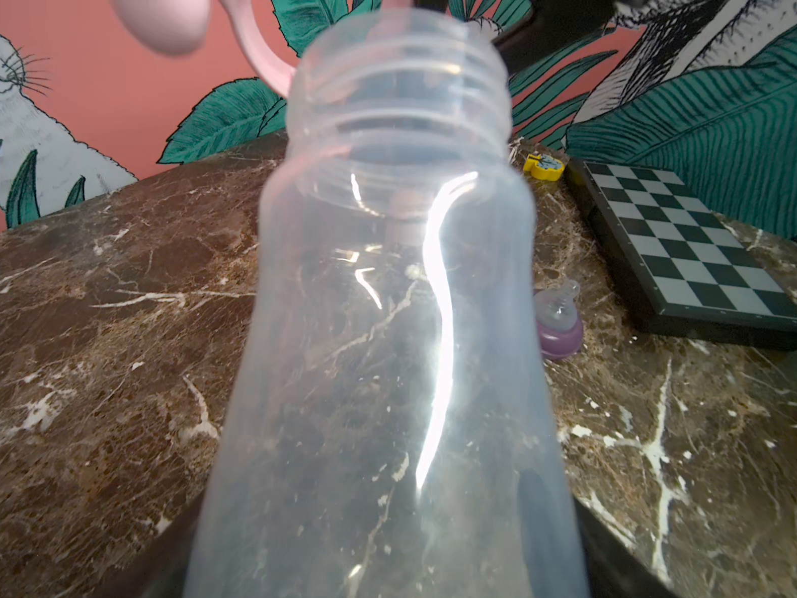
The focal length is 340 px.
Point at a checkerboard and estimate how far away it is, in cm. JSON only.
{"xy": [710, 292], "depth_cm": 32.9}
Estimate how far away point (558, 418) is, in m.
0.268
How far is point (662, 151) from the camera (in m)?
0.551
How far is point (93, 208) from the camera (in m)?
0.397
